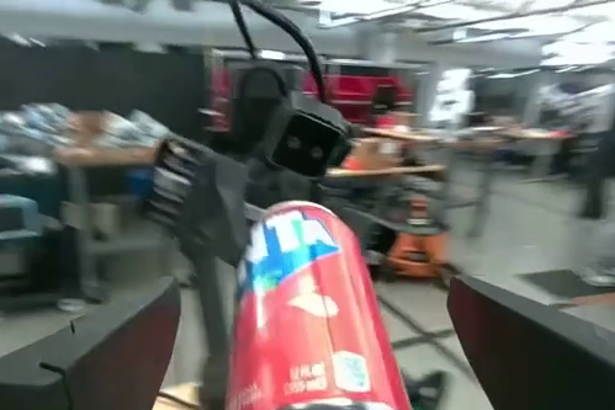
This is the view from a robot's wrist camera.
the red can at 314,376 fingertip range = 1.1in.
